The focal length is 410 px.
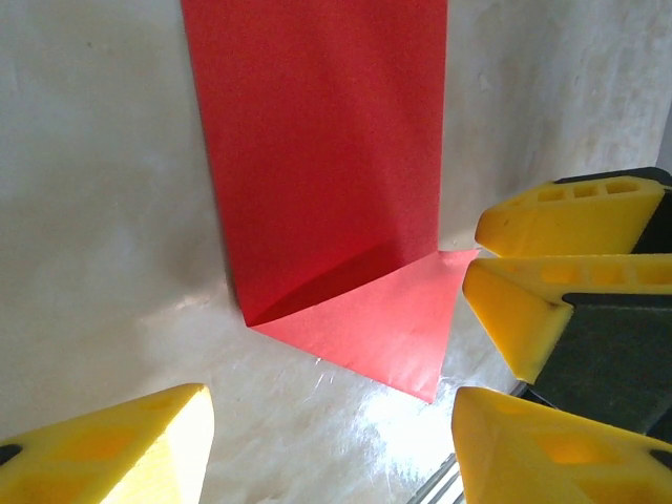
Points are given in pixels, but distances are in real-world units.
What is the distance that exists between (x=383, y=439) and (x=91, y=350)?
14.4 centimetres

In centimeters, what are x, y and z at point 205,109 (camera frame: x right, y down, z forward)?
(-2.8, -3.4, 9.5)

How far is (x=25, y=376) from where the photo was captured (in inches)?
3.25

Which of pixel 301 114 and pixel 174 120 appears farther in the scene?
pixel 301 114

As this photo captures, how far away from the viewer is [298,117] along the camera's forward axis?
0.113 meters

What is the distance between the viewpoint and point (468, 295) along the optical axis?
14.5 cm

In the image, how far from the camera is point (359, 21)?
0.392 ft

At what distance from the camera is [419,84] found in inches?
5.73

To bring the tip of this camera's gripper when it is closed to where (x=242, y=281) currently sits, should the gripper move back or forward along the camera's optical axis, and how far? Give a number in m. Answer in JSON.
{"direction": "forward", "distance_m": 0.020}

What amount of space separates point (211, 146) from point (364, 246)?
67mm

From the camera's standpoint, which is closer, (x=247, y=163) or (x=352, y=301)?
(x=247, y=163)

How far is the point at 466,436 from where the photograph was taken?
0.086m

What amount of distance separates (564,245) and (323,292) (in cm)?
10.1

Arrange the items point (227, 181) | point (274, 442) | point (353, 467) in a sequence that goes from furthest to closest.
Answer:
point (353, 467)
point (274, 442)
point (227, 181)

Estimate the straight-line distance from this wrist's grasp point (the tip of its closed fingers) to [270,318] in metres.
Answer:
0.038

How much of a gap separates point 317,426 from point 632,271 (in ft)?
0.376

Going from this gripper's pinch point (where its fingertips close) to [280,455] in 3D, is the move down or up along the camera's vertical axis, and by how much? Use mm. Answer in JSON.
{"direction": "down", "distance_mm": 35}

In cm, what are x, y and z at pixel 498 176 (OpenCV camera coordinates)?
(8.5, -4.0, 20.7)

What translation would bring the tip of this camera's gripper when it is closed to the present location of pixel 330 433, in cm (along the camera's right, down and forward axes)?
(0.0, 3.5, 6.7)

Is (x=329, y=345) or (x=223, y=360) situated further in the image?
(x=329, y=345)

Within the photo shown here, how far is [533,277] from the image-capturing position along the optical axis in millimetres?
125

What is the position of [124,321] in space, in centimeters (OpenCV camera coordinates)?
(-4.7, 1.5, 9.4)

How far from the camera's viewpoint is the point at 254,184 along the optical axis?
4.27 inches

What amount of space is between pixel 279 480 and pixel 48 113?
132 millimetres

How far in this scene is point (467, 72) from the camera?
6.48 inches

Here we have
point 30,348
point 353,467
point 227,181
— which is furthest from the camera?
point 353,467

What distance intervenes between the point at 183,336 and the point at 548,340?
0.329 ft
